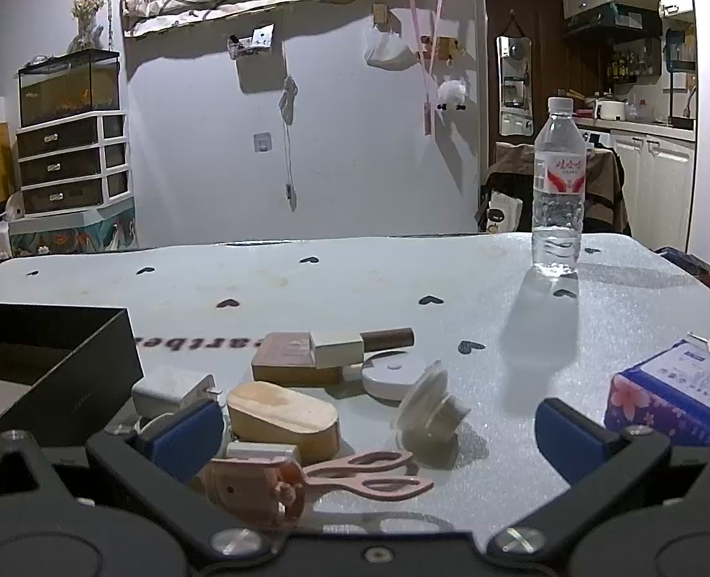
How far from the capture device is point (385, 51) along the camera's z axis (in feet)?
4.242

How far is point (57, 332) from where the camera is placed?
0.370 m

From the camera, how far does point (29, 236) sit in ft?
4.006

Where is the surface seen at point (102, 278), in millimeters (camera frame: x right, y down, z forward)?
(-384, -14, 664)

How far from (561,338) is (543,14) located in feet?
11.409

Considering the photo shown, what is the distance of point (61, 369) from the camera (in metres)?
0.279

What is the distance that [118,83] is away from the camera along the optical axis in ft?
4.386

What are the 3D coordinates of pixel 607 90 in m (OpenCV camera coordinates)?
(1.898, -1.505, 3.089)

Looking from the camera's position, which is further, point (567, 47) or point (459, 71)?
point (567, 47)

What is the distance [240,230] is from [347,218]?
33.9 centimetres

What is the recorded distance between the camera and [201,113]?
54.64 inches

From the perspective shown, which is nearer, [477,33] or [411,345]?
[411,345]

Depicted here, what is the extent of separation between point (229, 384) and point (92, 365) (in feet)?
0.382

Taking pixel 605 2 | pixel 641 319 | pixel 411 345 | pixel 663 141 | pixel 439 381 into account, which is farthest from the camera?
pixel 605 2

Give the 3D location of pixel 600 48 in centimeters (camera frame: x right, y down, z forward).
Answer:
(183.8, -182.2, 300.1)

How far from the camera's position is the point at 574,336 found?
16.74 inches

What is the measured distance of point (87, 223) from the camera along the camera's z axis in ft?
3.980

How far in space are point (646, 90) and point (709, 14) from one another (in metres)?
1.437

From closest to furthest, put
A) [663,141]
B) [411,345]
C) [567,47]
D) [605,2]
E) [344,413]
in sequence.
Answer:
[344,413] < [411,345] < [663,141] < [605,2] < [567,47]

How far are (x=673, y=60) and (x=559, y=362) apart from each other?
87.48 inches

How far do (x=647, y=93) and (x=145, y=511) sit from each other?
353.5cm

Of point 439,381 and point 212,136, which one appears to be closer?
point 439,381

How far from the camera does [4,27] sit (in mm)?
1250
